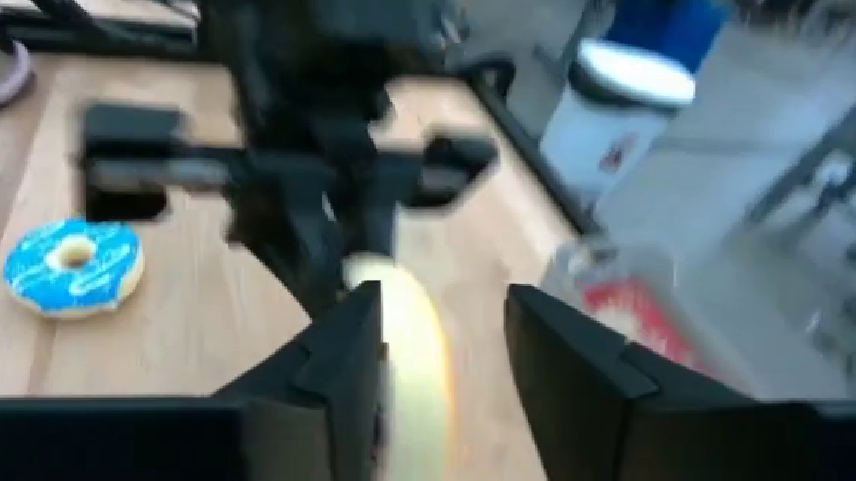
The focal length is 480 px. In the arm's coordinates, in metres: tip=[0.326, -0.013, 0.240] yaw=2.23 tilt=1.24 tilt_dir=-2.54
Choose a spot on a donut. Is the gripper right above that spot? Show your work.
Donut: at (73, 268)
Spot straight below the gripper: (409, 385)
Gap right in the image: about -0.200 m
Gap up in the image: about 0.158 m
Image right, in the arm's axes = (cos(yaw), sin(yaw)) = (cos(2.23), sin(2.23)) = (-0.612, 0.790)
Image up, in the arm's axes = (-sin(yaw), cos(yaw)) = (-0.790, -0.612)
Move = gap right * image right + gap up * image up = -0.200 * (-0.612, 0.790) + 0.158 * (-0.790, -0.612) = (-0.002, -0.255) m
Target = tip + move = (0.326, -0.013) + (-0.002, -0.255) = (0.324, -0.268) m
Length of the move = sqrt((-0.002)^2 + (-0.255)^2) = 0.255 m
Lined up (within 0.02 m)? 0.255 >= 0.02, so no
